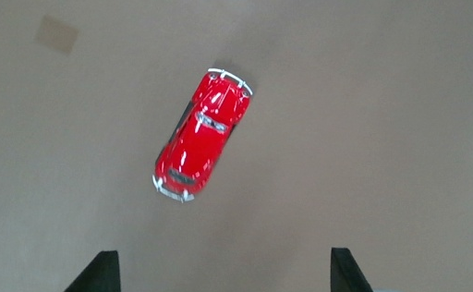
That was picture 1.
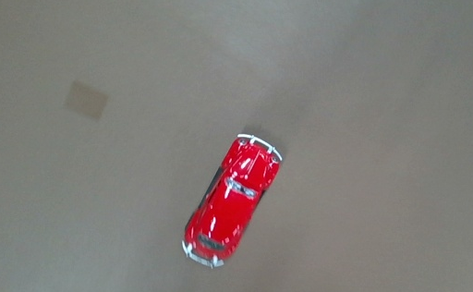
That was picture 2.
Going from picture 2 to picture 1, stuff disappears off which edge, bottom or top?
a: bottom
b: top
b
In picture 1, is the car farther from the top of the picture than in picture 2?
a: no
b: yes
a
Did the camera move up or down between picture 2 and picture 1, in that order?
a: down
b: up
a
